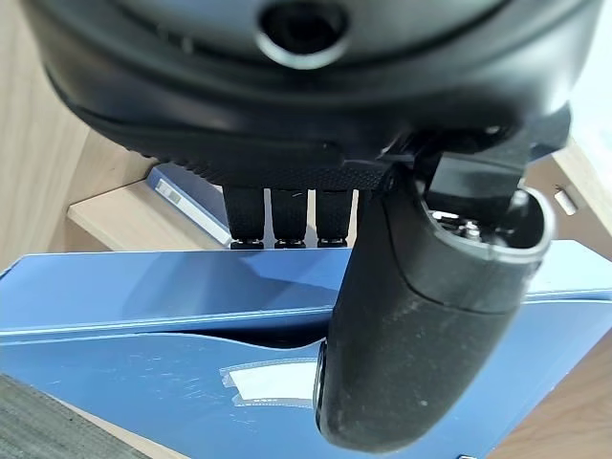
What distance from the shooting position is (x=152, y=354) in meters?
0.098

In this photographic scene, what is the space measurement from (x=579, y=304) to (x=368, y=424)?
0.087m

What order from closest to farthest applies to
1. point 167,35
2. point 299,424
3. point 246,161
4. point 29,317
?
point 167,35 → point 246,161 → point 29,317 → point 299,424

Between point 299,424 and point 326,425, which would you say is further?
point 299,424

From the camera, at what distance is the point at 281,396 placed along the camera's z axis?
11.5 cm

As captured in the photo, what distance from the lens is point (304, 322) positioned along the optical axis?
94mm

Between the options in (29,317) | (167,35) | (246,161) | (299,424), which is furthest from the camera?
(299,424)

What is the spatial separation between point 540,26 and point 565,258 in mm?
107

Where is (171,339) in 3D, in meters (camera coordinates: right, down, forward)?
(-0.048, 0.032, 0.095)

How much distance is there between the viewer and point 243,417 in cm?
12.6

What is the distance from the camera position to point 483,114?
0.161ft

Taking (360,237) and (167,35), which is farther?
(360,237)

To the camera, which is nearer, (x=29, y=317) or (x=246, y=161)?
(x=246, y=161)

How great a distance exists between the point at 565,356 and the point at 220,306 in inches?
5.69

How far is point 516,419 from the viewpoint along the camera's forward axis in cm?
15.9

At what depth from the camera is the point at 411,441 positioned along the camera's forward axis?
89mm

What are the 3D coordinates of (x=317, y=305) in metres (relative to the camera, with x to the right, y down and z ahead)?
(-0.001, 0.021, 0.094)

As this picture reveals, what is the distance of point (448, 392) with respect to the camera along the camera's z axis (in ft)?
0.241

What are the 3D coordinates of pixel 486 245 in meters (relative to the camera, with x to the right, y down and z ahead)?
(0.032, 0.001, 0.055)

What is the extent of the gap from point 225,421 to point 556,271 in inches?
5.87

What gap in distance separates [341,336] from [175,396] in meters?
0.080

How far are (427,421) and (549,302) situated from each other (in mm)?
63

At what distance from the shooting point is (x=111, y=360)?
9.9 cm
